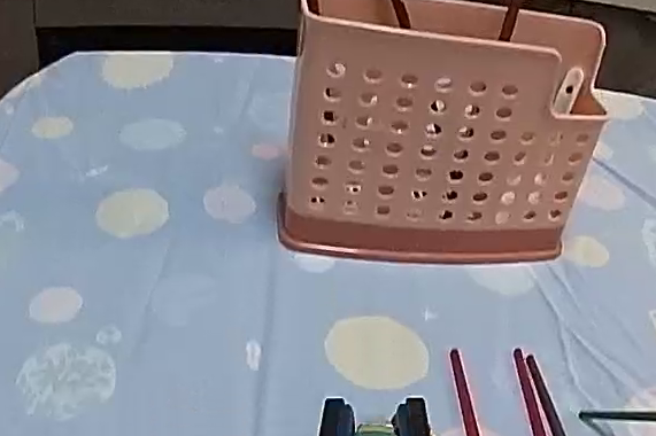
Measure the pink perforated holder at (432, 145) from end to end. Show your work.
Real span ≈ 15.9 cm
Edge pixels: (431, 261), (462, 1)
Span in pixels = sqrt((462 - 431)^2 + (261 - 1)^2) = 262 px
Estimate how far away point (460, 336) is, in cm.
38.3
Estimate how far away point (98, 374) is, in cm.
32.1
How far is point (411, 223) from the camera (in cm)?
41.8
